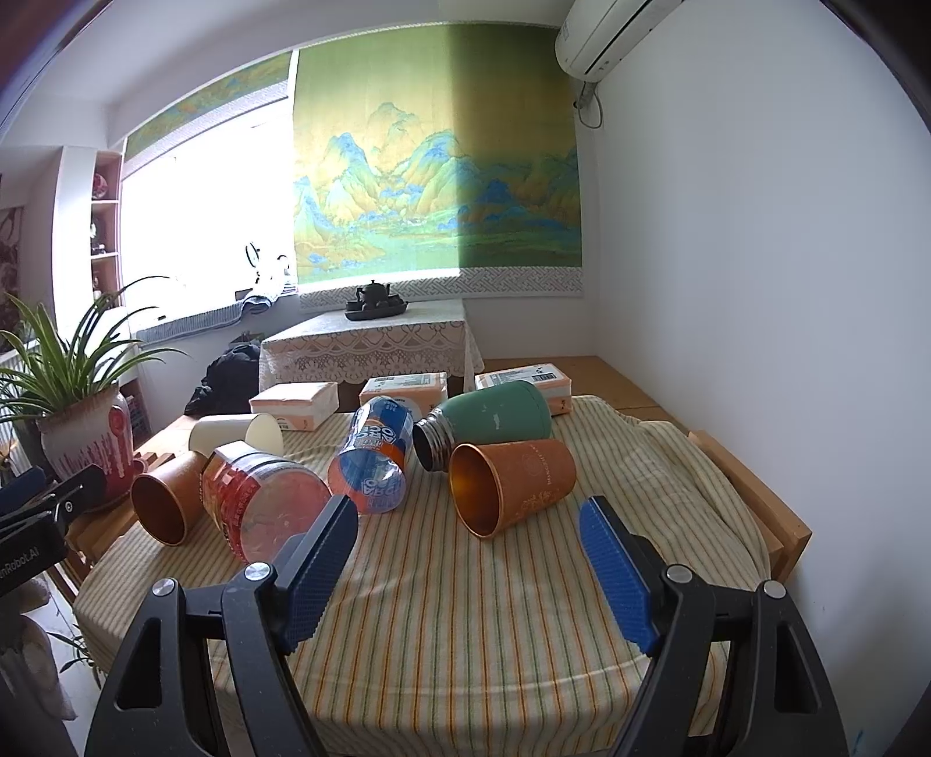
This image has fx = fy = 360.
Tip to tip, the cup near <499, 484> measures about 9.8 centimetres.
The camera sees the striped cloth at a depth of 17.5 centimetres.
The width of the cup near <499, 484> is 5.8 centimetres.
